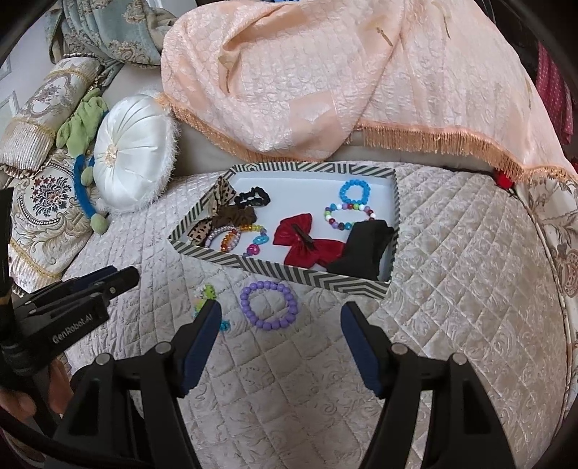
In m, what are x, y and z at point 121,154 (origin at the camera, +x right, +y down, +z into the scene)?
(-0.439, -0.256, 0.461)

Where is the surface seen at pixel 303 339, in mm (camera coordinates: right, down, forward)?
(25, 96, 214)

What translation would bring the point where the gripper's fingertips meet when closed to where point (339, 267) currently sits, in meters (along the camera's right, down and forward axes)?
(0.060, -0.015, 0.091)

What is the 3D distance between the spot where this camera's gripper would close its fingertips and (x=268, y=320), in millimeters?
120

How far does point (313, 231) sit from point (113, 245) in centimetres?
49.4

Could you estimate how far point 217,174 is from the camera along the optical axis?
58.6 cm

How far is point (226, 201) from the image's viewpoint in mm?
401

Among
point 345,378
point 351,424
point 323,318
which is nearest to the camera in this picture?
point 351,424

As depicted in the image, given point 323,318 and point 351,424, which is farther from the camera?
point 323,318

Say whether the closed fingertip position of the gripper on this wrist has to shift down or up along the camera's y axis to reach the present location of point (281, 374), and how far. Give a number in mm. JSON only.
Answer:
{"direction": "down", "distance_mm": 89}

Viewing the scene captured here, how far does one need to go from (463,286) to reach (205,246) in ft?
1.221

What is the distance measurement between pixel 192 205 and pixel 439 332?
50.5 centimetres

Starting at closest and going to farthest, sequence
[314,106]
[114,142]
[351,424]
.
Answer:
1. [351,424]
2. [314,106]
3. [114,142]

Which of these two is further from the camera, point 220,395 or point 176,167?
point 176,167

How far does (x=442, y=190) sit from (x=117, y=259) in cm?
67.5

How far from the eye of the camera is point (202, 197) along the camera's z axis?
0.392m

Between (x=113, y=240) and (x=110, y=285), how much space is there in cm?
46.6

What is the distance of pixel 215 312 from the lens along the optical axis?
0.108 m

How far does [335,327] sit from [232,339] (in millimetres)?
114

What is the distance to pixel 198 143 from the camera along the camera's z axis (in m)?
0.559

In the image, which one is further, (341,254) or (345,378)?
(341,254)

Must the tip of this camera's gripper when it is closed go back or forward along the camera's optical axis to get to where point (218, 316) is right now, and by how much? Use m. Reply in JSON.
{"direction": "back", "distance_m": 0.019}

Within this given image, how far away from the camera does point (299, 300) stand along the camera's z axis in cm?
24.8

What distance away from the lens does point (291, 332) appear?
0.732ft

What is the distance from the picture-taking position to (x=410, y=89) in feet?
0.905

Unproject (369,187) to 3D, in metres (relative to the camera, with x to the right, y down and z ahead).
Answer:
(0.151, -0.100, 0.343)

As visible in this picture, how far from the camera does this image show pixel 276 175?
17.06 inches
